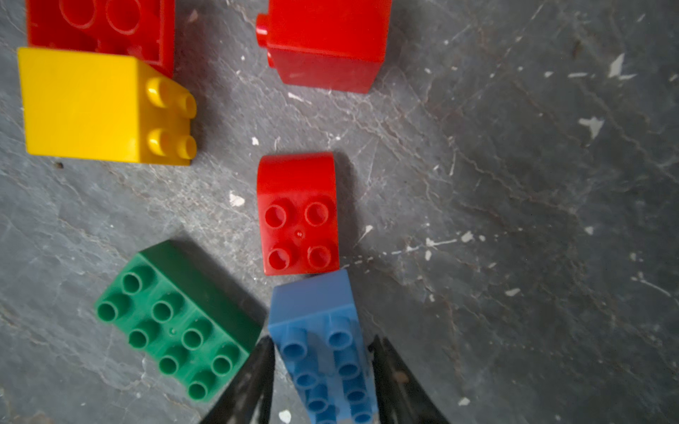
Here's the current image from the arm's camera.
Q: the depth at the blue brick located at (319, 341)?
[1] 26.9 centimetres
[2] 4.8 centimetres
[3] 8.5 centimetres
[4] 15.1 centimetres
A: 3
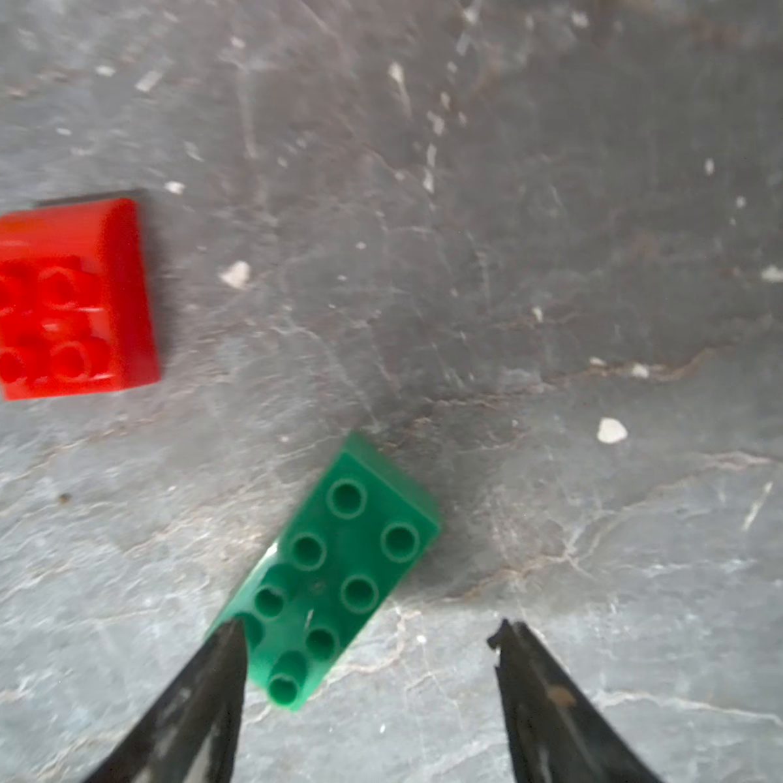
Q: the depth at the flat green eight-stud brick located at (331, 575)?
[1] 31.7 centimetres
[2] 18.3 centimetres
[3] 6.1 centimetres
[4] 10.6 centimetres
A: 4
